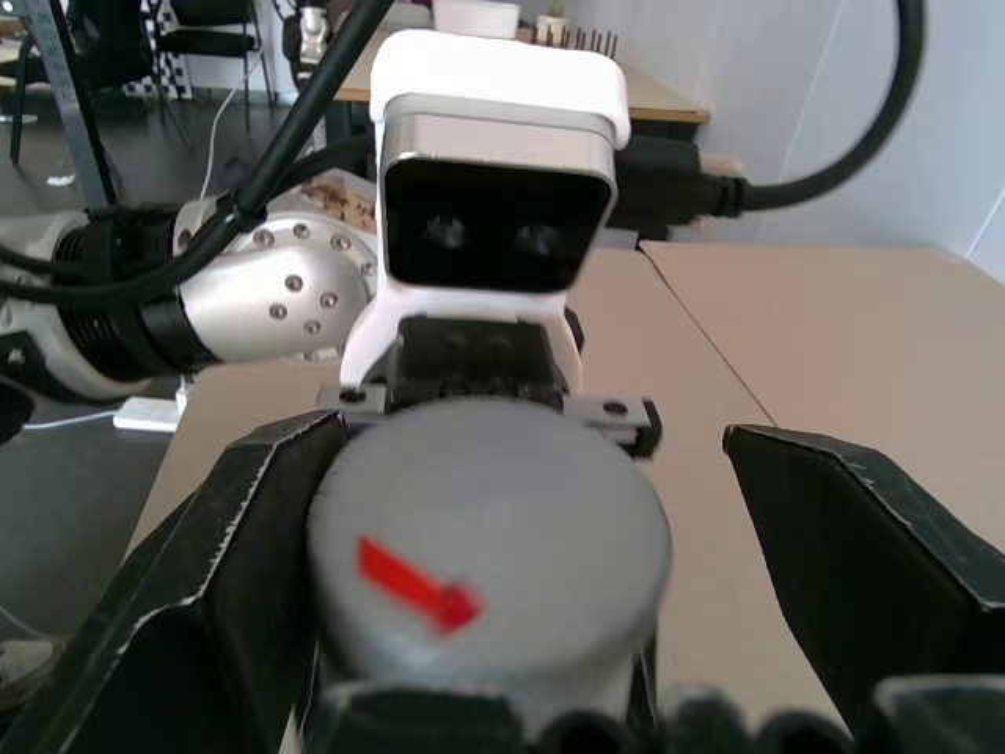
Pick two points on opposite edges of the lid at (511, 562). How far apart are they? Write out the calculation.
Actual size ≈ 4.5 cm
Edge pixels: (309, 512), (659, 600)
Apparent size = √((659 - 309)² + (600 - 512)²) = 361 px
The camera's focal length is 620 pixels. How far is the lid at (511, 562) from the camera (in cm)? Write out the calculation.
Distance from the camera = focal length × actual size / apparent size = 620 × 4.5 / 361 = 7.7 cm
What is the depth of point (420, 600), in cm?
7.0
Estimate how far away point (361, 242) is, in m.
0.20
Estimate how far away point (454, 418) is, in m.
0.10
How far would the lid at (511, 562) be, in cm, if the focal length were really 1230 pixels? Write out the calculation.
Distance from the camera = focal length × actual size / apparent size = 1230 × 4.5 / 361 = 15.3 cm
